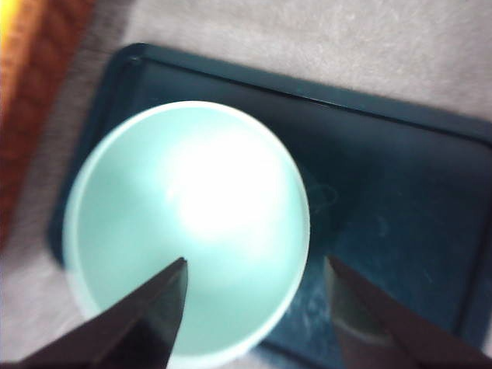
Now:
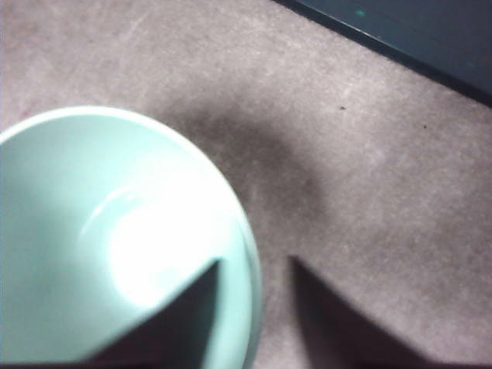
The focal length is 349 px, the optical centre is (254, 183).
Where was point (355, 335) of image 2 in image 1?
on the gripper
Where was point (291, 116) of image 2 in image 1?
out of view
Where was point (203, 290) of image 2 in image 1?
on the gripper
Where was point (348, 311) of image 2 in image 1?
on the gripper
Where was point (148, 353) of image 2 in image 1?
on the gripper
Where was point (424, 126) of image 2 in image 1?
out of view
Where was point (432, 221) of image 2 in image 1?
out of view
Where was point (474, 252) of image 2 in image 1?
out of view
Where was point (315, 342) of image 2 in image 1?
on the gripper
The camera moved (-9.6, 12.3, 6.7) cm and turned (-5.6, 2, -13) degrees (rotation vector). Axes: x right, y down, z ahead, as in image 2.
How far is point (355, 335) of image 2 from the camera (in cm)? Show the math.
In image 1: it moves with the camera, so can't triangulate
Depth by eye ≈ 7.4 cm
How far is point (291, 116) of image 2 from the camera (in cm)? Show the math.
In image 1: out of view, so can't triangulate
Depth by eye ≈ 15.7 cm
